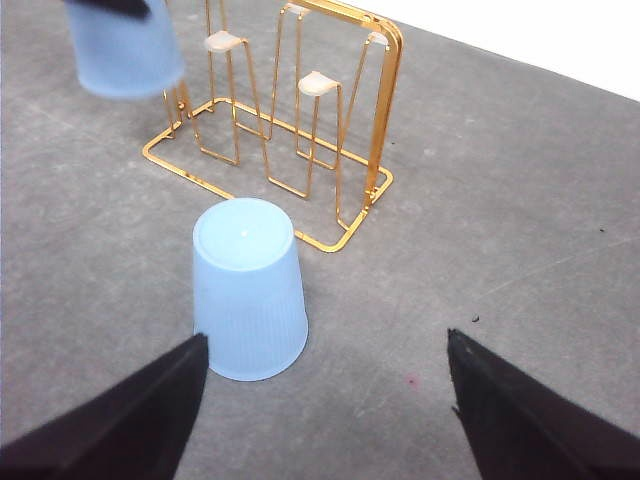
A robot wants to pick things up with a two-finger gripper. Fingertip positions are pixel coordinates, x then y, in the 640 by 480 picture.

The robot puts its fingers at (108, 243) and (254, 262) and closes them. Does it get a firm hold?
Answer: No

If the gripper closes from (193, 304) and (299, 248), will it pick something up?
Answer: Yes

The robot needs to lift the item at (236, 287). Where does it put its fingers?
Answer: [[176, 283], [314, 269]]

